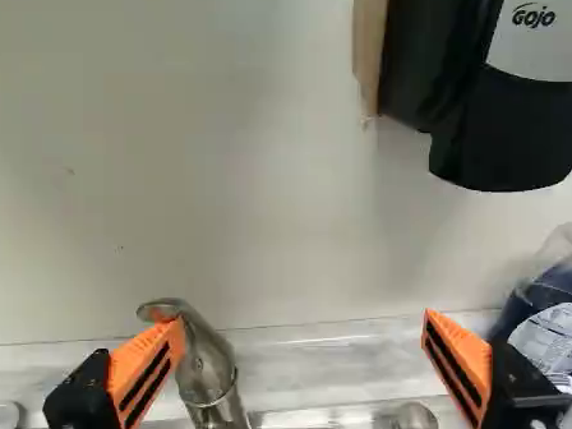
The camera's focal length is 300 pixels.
Q: Please report the distance between the lens and the faucet at (208, 378).
A: 0.103 metres
B: 0.049 metres
C: 0.218 metres
A: C
Q: depth of the soap dispenser at (550, 58)
A: 0.089 metres
B: 0.143 metres
A: B
Q: I need to know which of the spot at (155, 213) and the spot at (207, 73) is farther from the camera.
A: the spot at (155, 213)
B: the spot at (207, 73)
A: A
Q: Distance from the soap dispenser at (550, 58) to the faucet at (208, 378)?
A: 0.187 metres
B: 0.278 metres
C: 0.126 metres
D: 0.085 metres
A: B
Q: So how far away from us is the spot at (353, 244) in this picture?
A: 0.308 metres
B: 0.479 metres
C: 0.743 metres
A: A
Q: How far from the camera would you say the spot at (262, 105) is?
A: 0.352 metres
B: 0.241 metres
A: B
